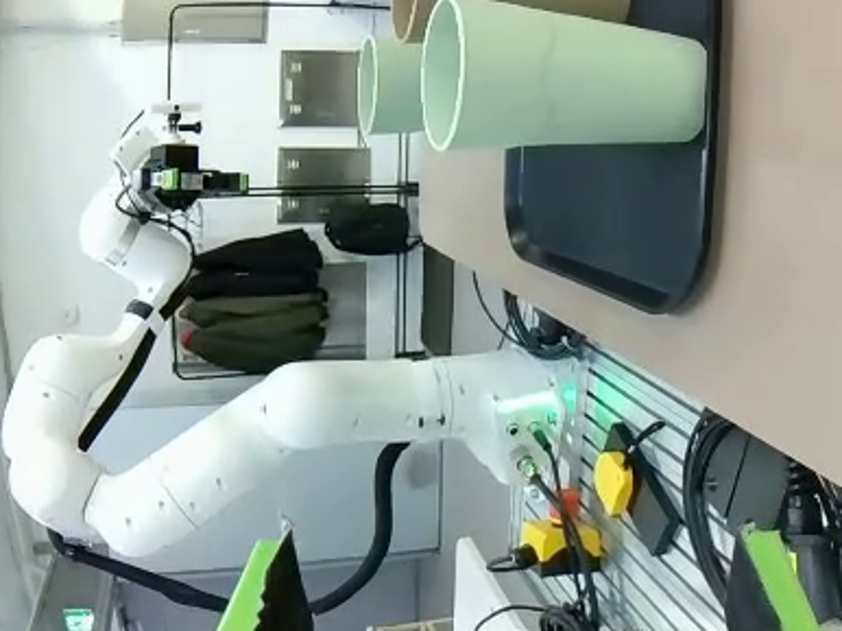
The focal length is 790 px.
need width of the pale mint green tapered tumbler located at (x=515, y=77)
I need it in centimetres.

7.1 centimetres

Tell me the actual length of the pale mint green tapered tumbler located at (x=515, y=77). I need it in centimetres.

16.8 centimetres

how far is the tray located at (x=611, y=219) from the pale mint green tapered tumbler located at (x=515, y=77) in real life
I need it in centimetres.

21.1 centimetres

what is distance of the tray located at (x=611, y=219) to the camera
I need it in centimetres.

58.3 centimetres

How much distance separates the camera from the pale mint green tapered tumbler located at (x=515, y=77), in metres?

0.391 metres

